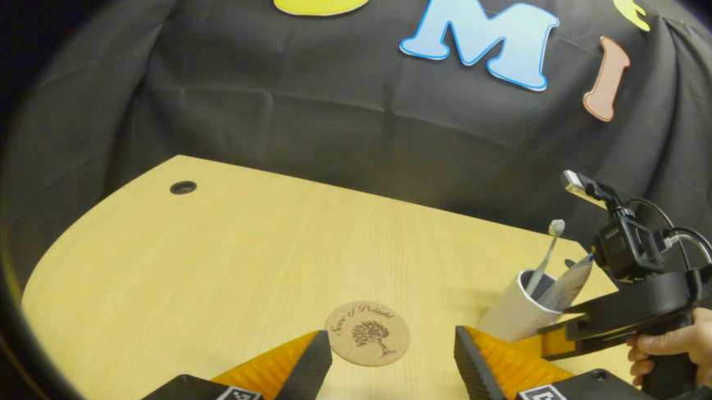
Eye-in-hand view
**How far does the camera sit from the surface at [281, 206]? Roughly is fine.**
52 cm.

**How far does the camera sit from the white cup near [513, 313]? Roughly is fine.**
24 cm.

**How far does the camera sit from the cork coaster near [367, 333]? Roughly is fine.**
27 cm.

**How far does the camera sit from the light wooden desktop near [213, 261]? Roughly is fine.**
34 cm.

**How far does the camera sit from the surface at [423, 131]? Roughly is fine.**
67 cm.

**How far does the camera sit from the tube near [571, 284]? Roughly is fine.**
20 cm.

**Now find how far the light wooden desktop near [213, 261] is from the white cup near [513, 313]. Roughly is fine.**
41 cm.

